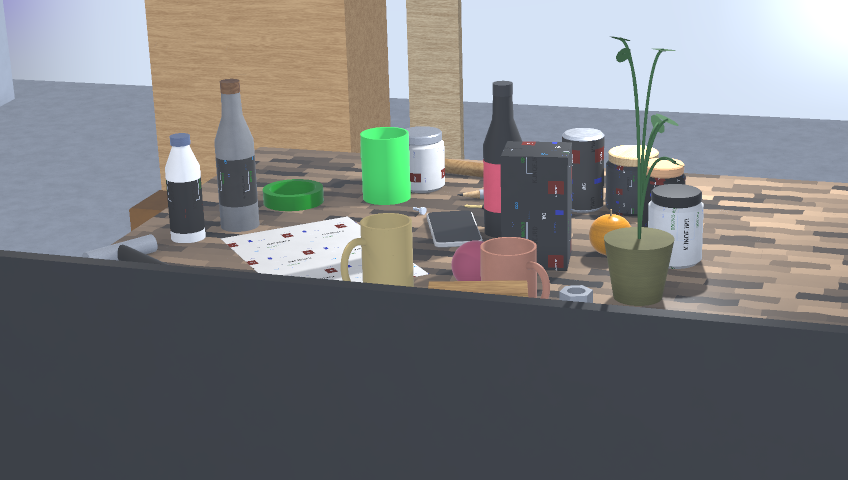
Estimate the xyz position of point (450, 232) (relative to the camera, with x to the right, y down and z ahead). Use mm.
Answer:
(40, -11, 2210)

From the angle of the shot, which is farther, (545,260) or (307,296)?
(545,260)

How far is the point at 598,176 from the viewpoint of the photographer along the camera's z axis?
2.29 m

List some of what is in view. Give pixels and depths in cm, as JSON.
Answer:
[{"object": "nut", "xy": [577, 294], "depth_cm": 192.3}, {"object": "bottle", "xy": [184, 192], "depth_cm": 219.6}]

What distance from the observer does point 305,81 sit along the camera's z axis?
511.3 cm

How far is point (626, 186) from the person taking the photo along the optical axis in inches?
89.13

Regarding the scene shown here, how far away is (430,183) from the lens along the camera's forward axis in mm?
2420

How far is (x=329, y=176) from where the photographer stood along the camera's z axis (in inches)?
99.73

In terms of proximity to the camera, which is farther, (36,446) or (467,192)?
(467,192)

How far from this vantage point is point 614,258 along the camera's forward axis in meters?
1.92

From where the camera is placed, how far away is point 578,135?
2.28m

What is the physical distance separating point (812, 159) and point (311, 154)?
11.859ft

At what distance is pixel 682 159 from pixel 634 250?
4.07 metres

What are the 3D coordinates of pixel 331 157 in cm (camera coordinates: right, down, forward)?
(-16.7, -14.9, 264.5)

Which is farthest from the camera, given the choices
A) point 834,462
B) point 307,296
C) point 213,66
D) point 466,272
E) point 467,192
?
point 213,66

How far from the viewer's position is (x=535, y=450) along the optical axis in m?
1.61

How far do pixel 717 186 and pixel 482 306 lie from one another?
95.7 cm

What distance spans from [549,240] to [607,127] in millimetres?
4392
